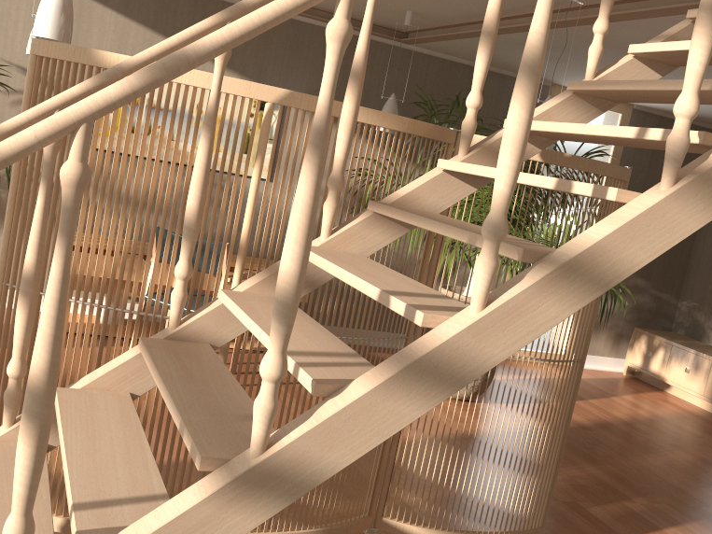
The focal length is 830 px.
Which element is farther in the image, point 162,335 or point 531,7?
point 531,7

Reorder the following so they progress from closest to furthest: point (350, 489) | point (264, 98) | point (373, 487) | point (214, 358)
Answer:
point (214, 358), point (264, 98), point (373, 487), point (350, 489)

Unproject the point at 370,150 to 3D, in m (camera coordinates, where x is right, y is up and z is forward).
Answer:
(0.12, 0.91, 6.47)

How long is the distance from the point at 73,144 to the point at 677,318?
7512 mm

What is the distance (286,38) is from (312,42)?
0.67 feet

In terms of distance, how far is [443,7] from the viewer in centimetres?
510

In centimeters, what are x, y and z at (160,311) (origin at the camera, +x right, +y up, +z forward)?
(-145, -33, 607)

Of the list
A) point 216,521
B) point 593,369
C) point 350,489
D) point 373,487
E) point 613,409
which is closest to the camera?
point 216,521

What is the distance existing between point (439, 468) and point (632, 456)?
5.24ft

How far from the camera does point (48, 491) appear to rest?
2.08m

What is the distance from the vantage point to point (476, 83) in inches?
105

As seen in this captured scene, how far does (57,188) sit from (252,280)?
68cm

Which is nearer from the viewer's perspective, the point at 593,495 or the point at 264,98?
the point at 264,98

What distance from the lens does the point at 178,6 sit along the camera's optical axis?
571cm

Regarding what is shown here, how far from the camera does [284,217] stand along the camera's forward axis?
267 centimetres

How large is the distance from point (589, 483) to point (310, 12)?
3717 millimetres

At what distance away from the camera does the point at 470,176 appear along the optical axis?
8.90ft

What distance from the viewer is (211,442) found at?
171cm

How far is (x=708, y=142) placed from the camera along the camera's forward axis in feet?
6.40

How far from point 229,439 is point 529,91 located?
95 cm

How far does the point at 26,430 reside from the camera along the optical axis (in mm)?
1427

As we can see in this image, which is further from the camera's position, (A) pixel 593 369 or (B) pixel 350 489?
(A) pixel 593 369

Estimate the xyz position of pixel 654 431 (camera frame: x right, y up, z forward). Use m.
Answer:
(2.11, -1.16, 5.92)
